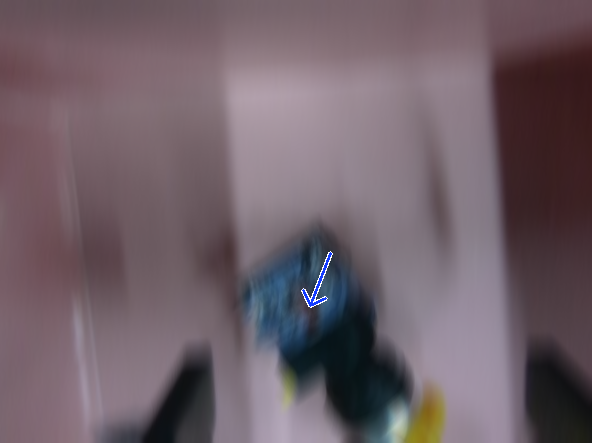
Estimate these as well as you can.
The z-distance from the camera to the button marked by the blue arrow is 6.3 in.
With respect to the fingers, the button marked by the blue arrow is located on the left.
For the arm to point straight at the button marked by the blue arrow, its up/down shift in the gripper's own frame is 0.7 in up.
